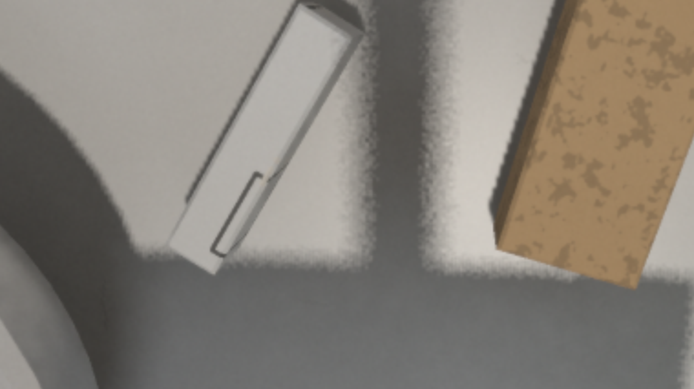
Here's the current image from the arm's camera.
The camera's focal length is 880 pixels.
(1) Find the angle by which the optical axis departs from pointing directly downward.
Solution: 14 deg
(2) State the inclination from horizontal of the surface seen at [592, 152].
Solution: 0 deg
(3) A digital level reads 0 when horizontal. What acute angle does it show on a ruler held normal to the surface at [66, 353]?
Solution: 14 deg
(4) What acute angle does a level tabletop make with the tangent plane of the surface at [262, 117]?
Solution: 0 deg
